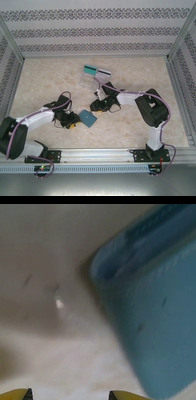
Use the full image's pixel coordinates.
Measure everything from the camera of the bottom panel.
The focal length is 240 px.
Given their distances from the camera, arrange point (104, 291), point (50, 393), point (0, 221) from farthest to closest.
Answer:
point (50, 393) > point (104, 291) > point (0, 221)

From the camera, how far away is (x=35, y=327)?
0.089 metres

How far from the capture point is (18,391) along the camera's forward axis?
82 millimetres

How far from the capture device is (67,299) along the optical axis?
91mm

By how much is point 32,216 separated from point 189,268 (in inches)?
2.30

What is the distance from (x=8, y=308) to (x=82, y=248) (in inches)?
1.28

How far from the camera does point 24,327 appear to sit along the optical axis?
0.086 metres

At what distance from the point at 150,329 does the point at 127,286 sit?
1.08 inches

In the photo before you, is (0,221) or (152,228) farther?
(152,228)

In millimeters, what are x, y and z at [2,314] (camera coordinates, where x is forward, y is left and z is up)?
(78, 32, -4)

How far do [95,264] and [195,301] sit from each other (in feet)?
0.155

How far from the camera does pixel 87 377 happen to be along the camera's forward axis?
0.127 m

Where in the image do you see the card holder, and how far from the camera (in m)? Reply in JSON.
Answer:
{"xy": [182, 287], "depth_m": 0.097}

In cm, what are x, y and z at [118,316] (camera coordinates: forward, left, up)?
(9.3, -0.8, -0.6)

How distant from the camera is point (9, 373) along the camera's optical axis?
94 mm

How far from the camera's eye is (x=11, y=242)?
6.8 cm

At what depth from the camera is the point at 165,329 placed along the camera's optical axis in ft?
0.352

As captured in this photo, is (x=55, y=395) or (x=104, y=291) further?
(x=55, y=395)
